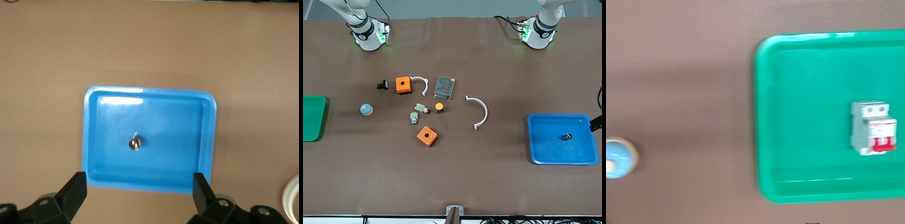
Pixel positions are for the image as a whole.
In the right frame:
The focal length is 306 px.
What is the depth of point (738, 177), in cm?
51.0
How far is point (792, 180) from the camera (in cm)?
51.0
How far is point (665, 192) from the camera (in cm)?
51.6
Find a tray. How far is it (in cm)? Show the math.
Position in the image: (858, 192)
Endpoints: (867, 30), (875, 198)
Size in pixels = sqrt((875 - 867)^2 + (198 - 30)^2) = 168 px
True size: about 26.7 cm
Distance = focal length * true size / size in pixels = 306 * 26.7 / 168 = 48.6 cm
